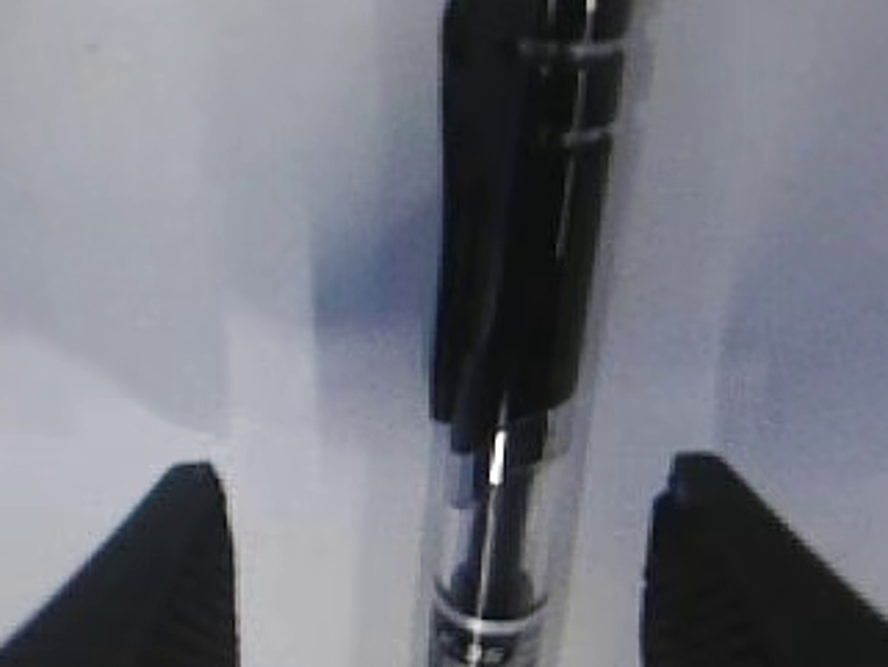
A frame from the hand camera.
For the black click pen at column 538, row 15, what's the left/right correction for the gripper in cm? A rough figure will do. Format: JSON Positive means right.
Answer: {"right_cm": 1}
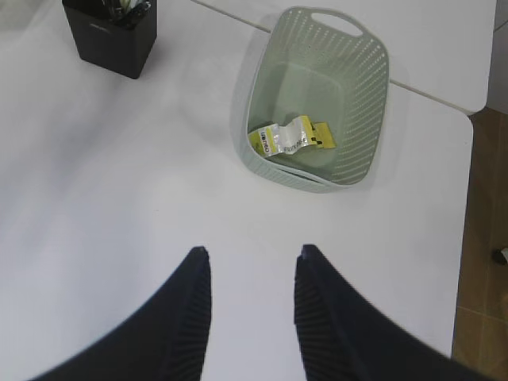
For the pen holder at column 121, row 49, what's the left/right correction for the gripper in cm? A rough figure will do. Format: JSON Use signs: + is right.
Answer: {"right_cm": -14}
